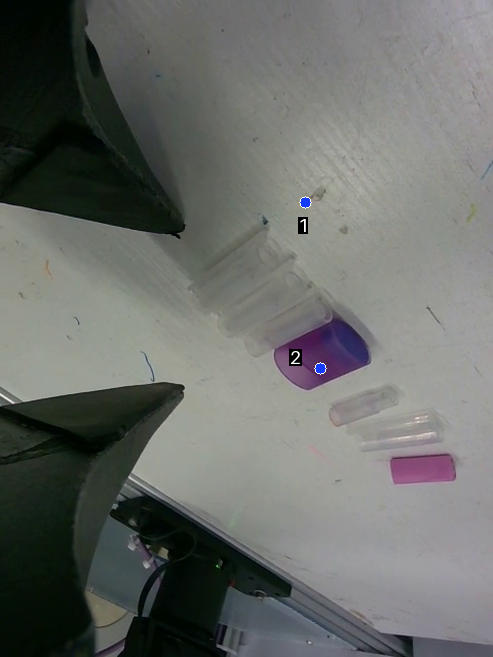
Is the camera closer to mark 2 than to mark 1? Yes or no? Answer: no
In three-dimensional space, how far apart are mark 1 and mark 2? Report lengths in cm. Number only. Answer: 6.5
